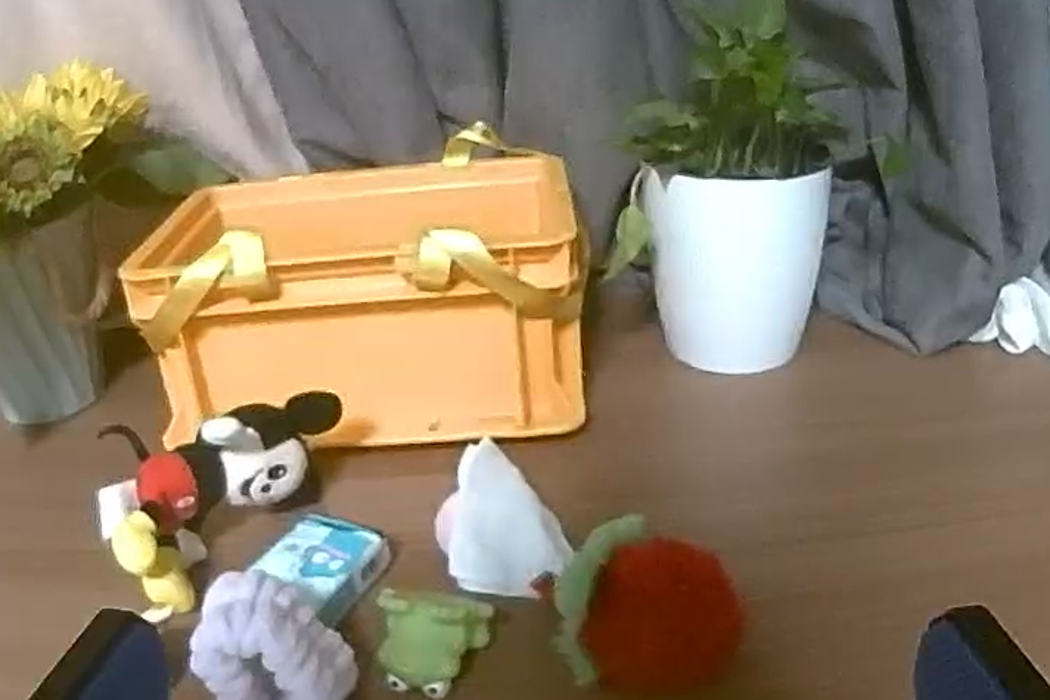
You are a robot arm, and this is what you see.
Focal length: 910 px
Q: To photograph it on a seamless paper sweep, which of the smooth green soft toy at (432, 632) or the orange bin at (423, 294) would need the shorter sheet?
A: the smooth green soft toy
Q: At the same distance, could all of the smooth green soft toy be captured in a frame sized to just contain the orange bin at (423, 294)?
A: yes
